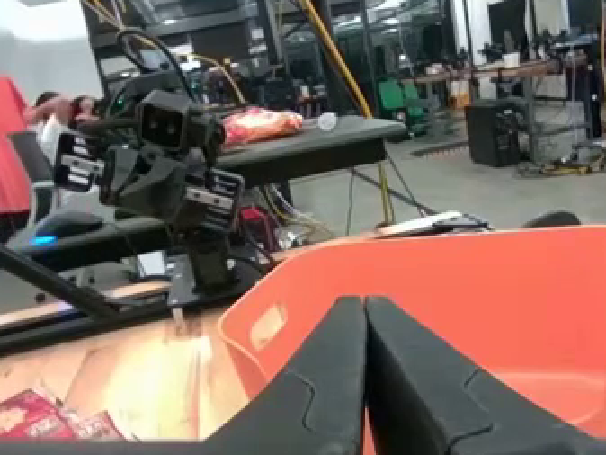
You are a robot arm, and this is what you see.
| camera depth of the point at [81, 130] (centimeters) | 57.6 |
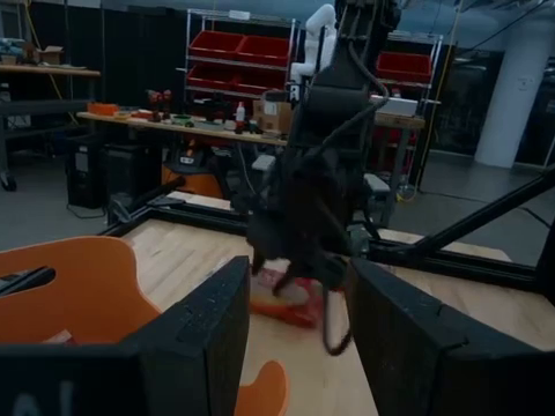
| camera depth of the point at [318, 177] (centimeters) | 35.1 |
